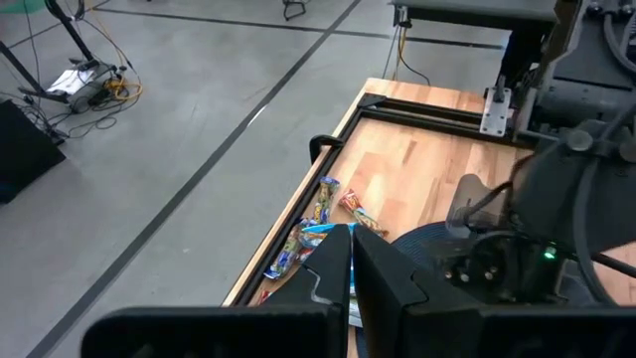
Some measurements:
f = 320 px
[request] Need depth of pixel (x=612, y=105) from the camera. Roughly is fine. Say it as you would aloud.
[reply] Twenty-four centimetres.
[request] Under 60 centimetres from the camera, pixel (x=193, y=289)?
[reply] No.
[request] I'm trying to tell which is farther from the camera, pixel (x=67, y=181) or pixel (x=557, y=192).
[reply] Pixel (x=67, y=181).
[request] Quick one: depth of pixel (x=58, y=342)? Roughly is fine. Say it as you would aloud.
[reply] One hundred thirty-eight centimetres.
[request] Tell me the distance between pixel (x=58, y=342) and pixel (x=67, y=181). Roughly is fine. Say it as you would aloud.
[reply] One hundred thirteen centimetres.
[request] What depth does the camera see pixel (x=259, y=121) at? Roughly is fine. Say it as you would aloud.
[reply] Two hundred twenty-five centimetres.
